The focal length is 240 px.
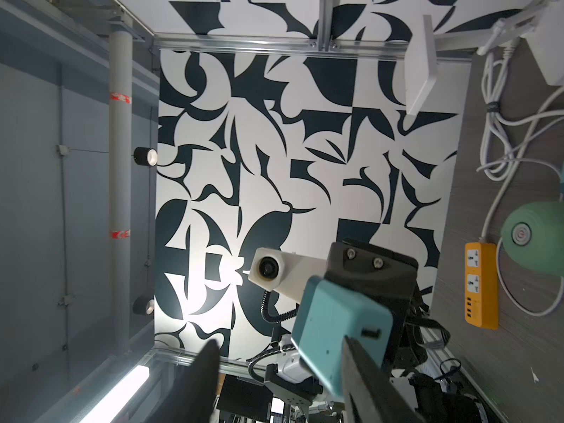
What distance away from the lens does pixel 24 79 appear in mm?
1951

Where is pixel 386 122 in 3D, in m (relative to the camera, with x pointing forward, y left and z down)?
(0.716, -0.317, -0.250)

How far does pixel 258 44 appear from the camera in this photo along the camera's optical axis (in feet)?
2.335

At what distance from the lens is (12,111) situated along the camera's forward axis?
1.911 m

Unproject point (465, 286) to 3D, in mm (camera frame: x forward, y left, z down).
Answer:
(515, -405, 155)

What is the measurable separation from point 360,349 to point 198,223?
2.661ft

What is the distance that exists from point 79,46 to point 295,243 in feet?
8.199

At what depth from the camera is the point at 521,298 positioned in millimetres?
411

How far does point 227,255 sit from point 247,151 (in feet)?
1.110

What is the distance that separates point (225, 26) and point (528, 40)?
681 mm

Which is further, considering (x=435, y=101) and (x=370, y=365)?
(x=435, y=101)

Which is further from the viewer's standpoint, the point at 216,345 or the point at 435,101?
the point at 435,101

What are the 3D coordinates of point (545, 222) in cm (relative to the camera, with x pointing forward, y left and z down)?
(27.2, -30.8, 1.3)

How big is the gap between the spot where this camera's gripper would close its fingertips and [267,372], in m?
0.398

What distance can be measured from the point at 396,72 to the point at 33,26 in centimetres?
243.6

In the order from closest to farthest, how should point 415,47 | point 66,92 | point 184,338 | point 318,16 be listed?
point 415,47 → point 318,16 → point 184,338 → point 66,92

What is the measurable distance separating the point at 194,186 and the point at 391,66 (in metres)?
0.709

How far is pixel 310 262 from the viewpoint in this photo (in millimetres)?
230

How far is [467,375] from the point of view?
0.518 m

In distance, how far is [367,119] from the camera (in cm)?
72.2

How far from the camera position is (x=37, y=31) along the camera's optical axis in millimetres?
1726

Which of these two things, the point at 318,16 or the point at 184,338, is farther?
the point at 184,338

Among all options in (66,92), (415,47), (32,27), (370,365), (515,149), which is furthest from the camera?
(66,92)

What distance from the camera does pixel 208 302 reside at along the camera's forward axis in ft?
2.839

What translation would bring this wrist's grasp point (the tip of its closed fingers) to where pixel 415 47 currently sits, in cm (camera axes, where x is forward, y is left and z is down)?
(27.4, -20.6, -29.0)

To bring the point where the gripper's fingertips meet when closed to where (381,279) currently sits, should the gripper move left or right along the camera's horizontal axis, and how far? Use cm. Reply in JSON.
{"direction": "right", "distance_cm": 6.1}

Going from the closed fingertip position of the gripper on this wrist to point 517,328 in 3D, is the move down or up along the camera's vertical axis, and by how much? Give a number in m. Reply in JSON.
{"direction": "down", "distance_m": 0.142}
